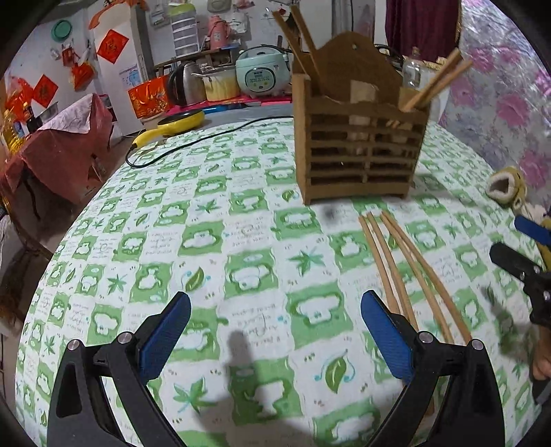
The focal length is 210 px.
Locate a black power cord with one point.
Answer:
(199, 139)

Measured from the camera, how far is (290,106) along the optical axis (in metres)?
0.623

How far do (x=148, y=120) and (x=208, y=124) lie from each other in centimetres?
139.1

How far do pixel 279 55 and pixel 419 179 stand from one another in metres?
0.718

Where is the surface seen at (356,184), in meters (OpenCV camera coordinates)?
(0.089, -0.055, 0.219)

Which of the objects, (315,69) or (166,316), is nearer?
(166,316)

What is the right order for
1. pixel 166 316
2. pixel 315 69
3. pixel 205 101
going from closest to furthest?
pixel 166 316 → pixel 315 69 → pixel 205 101

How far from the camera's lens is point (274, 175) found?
0.276 metres

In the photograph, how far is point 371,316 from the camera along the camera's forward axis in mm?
98

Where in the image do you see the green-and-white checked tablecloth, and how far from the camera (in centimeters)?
(214, 248), 19.2 centimeters

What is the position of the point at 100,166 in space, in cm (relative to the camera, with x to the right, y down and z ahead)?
(-153.3, -58.9, 128.8)

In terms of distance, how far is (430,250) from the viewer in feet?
0.577

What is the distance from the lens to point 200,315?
14.4cm

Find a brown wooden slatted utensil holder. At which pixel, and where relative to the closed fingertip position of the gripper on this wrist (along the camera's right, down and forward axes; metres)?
[358, 144], offset (0.081, -0.123, 0.055)

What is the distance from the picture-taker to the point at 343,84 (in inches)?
7.33

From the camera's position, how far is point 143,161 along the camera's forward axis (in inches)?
14.91

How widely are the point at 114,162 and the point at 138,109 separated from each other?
55.2 centimetres

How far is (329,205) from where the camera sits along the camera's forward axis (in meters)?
0.229

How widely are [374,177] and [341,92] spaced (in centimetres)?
10.7

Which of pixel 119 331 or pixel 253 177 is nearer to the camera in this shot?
pixel 119 331
